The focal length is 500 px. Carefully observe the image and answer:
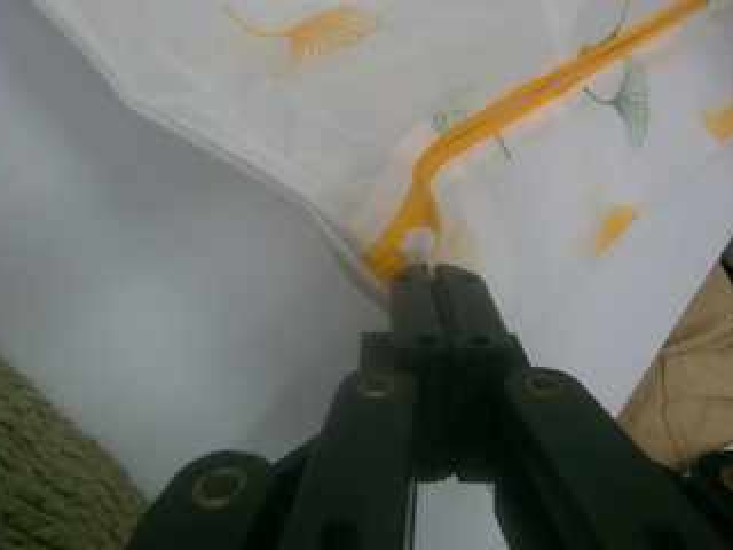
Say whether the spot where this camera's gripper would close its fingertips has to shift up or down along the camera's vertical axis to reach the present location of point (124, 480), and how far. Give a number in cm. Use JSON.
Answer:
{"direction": "down", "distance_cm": 5.5}

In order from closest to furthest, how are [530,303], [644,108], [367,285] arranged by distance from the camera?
[367,285] → [530,303] → [644,108]

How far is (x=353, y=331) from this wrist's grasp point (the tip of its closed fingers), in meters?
0.087

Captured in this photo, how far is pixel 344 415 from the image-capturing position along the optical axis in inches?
2.57

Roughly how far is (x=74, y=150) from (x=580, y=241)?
0.226 metres

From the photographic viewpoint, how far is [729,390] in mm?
391

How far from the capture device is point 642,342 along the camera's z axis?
10.63 inches

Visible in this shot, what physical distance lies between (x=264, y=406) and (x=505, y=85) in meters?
0.183

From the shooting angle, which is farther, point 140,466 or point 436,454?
point 140,466

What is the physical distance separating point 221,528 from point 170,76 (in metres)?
0.164

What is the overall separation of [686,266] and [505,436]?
284 mm

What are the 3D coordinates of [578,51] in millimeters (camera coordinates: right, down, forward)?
(113, -120, 261)

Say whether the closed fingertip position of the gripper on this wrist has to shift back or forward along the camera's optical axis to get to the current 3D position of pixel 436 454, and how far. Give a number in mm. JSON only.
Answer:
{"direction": "back", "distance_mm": 32}

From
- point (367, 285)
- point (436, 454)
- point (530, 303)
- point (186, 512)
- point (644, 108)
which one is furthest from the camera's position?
point (644, 108)

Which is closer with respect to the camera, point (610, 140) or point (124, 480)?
point (124, 480)

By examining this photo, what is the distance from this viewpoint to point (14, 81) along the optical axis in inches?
6.18

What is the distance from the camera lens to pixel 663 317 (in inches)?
11.00

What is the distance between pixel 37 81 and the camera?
0.159 meters

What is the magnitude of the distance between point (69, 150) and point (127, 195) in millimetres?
21

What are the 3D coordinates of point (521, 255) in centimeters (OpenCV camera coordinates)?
(7.4, -0.9, 23.6)

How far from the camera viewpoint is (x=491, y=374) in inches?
3.14

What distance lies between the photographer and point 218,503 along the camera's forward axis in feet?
0.174

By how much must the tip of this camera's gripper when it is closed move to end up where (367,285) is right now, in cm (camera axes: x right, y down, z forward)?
(-1.3, -0.4, 8.7)

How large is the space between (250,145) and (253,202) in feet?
0.068

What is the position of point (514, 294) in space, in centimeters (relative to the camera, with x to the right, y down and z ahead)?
(7.0, 0.9, 23.3)

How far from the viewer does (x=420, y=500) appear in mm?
203

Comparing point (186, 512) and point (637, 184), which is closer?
point (186, 512)
